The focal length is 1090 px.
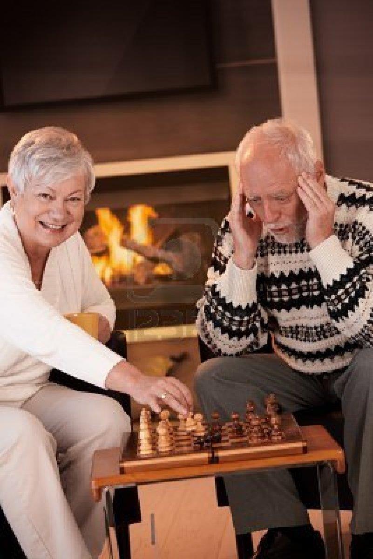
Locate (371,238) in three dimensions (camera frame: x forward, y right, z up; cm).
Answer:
(262, 45, 10)

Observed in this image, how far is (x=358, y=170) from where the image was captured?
474 centimetres

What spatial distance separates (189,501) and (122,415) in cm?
78

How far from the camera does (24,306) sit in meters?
2.38

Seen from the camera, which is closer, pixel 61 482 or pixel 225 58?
pixel 61 482

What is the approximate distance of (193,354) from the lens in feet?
16.1

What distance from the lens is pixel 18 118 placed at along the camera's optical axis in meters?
4.94

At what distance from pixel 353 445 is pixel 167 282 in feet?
8.14

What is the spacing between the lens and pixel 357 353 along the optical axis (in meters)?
2.55

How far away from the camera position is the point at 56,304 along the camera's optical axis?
2.72 metres

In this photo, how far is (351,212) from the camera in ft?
8.87

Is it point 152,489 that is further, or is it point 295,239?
point 295,239

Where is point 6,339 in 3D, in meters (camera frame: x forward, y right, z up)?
(2.52, -0.42, -0.14)

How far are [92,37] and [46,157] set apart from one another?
2.48 meters

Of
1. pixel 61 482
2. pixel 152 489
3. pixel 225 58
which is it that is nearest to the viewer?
pixel 152 489

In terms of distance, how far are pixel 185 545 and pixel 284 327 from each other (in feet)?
2.01

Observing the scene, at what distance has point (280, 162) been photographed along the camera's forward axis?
261 centimetres

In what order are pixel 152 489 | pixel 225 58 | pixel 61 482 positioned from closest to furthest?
1. pixel 152 489
2. pixel 61 482
3. pixel 225 58

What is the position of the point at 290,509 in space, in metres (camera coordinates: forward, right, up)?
(2.46, 0.24, -0.52)

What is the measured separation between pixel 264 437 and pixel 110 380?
36 centimetres

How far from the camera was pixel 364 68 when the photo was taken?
4.74 m

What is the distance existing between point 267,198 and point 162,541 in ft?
2.73

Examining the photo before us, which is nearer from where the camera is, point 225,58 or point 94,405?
point 94,405
